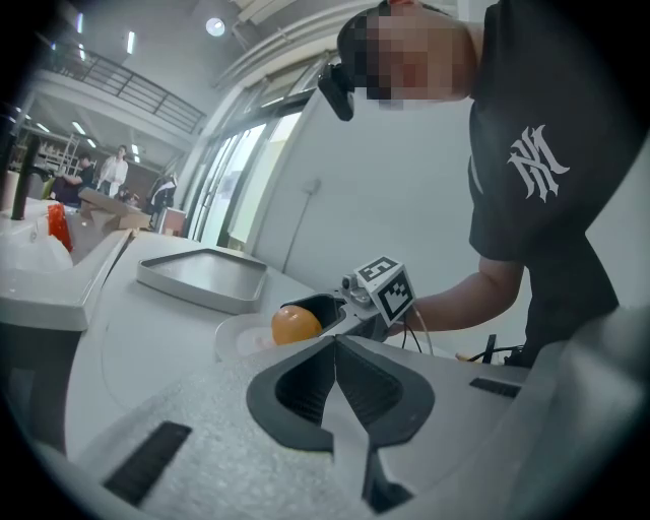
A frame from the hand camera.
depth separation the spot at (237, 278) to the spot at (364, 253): 239 millimetres
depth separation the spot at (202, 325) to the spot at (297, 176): 611 millimetres
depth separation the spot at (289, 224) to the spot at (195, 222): 1072 millimetres
